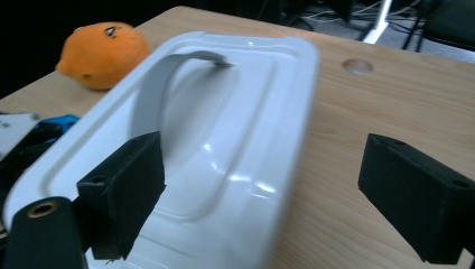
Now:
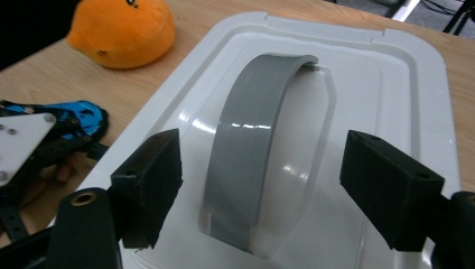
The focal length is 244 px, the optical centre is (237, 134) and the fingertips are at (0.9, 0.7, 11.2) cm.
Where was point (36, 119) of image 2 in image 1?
[23, 117]
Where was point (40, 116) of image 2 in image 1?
[27, 115]
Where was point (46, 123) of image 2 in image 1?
[31, 121]
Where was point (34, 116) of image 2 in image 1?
[22, 114]
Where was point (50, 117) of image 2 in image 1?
[35, 116]
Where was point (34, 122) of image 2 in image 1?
[21, 120]
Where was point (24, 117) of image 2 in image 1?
[14, 115]
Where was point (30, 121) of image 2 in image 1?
[18, 119]
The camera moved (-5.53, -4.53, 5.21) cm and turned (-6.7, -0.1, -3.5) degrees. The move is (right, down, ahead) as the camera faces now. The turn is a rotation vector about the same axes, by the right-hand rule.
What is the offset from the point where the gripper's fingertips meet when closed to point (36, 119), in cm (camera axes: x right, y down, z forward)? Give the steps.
In image 1: (23, 117)
Lens distortion: small
Without the rotation = (23, 117) rotated by (6.7, 0.1, 3.5) degrees = (22, 75)
Parallax in y = 75 - 119 = -44 px
Pixels from centre = 75 - 134 = -59 px
Depth = (focal length × move down - pixels from centre × move ahead) / parallax = (244 × (-4.53) - (-59) × 5.21) / (-44) = (-1105.32 - (-307.39)) / (-44) = -797.93 / (-44) = 18.1 cm
Right of the camera = (x - centre x) × depth / focal length = (36 - 237) × 18.1 / 244 = -14.9 cm
Down from the camera = (y - centre y) × depth / focal length = (119 - 134) × 18.1 / 244 = -1.1 cm
Offset = (right, down, depth) - fingertips = (-14.9, -1.1, 18.1) - (0.9, 0.7, 11.2) = (-15.8, -1.8, 6.9) cm
Between the fingers? no
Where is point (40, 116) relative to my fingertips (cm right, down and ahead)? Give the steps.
In image 1: (27, 115)
Lens distortion: small
Without the rotation = (27, 115) rotated by (6.7, 0.1, 3.5) degrees = (26, 73)
Parallax in y = 73 - 116 = -43 px
Pixels from centre = 73 - 134 = -61 px
Depth = (focal length × move down - pixels from centre × move ahead) / parallax = (244 × (-4.53) - (-61) × 5.21) / (-43) = (-1105.32 - (-317.81)) / (-43) = -787.51 / (-43) = 18.3 cm
Right of the camera = (x - centre x) × depth / focal length = (40 - 237) × 18.3 / 244 = -14.8 cm
Down from the camera = (y - centre y) × depth / focal length = (116 - 134) × 18.3 / 244 = -1.4 cm
Offset = (right, down, depth) - fingertips = (-14.8, -1.4, 18.3) - (0.9, 0.7, 11.2) = (-15.7, -2.1, 7.1) cm
Between the fingers? no
